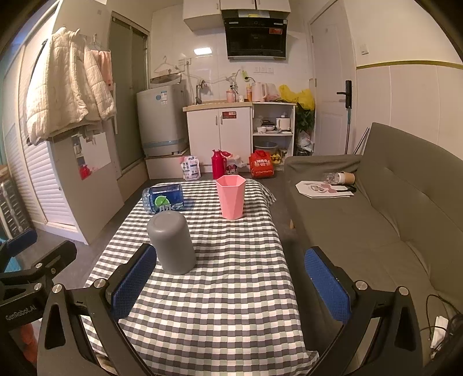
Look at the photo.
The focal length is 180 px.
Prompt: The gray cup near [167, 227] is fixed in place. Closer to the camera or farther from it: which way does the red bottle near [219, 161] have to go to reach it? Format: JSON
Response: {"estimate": "closer"}

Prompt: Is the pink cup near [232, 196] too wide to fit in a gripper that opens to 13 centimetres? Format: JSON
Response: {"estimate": false}

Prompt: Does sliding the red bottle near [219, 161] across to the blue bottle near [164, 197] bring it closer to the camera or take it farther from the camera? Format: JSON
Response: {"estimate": "closer"}

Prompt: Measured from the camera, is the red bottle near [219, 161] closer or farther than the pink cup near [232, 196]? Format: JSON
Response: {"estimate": "farther"}

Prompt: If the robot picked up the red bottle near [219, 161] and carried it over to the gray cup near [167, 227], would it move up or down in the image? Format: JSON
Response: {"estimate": "down"}

